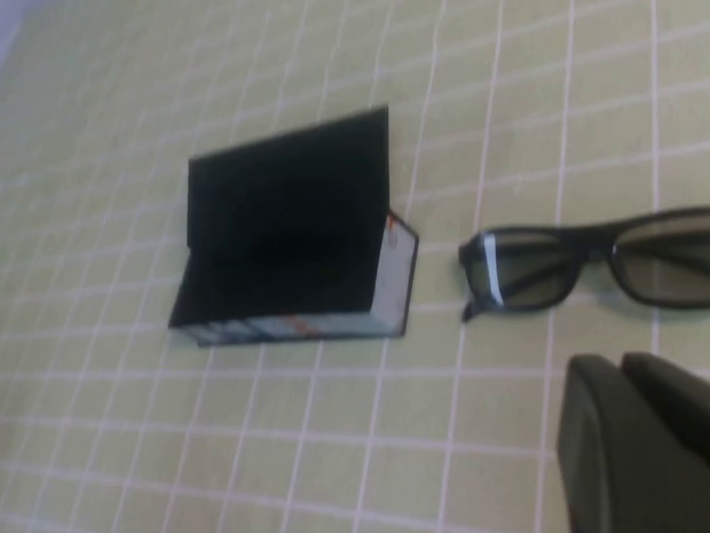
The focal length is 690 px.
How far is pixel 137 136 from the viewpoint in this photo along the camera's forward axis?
729 millimetres

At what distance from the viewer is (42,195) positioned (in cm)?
79.8

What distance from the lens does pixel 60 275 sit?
2.278 ft

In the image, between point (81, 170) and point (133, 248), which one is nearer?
point (133, 248)

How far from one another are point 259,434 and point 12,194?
57.3 centimetres

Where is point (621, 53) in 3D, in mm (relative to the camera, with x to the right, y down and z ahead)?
(162, -130, 430)

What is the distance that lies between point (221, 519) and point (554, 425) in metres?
0.218

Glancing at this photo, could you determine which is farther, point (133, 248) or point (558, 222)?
point (133, 248)

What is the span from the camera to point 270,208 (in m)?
0.450

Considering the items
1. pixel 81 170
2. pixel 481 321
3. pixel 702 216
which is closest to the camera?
pixel 702 216

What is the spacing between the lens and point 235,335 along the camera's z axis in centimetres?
47.6

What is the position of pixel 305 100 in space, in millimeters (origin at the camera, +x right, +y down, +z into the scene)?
(-42, -141, 594)

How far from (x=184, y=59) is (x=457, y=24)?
34.1 centimetres

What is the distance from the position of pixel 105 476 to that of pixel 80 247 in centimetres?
26.5

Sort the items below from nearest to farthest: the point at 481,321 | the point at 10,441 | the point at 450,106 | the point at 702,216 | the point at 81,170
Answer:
the point at 702,216 → the point at 481,321 → the point at 450,106 → the point at 10,441 → the point at 81,170

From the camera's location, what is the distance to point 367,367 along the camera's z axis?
423 millimetres

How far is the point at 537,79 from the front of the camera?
458 millimetres

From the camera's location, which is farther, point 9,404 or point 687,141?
point 9,404

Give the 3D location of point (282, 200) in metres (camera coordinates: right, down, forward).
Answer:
(-0.047, -0.043, 0.446)

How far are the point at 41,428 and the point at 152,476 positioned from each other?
0.165 metres

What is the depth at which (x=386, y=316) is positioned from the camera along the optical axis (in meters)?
0.402

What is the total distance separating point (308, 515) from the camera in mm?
400

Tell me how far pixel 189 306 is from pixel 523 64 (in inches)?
10.92
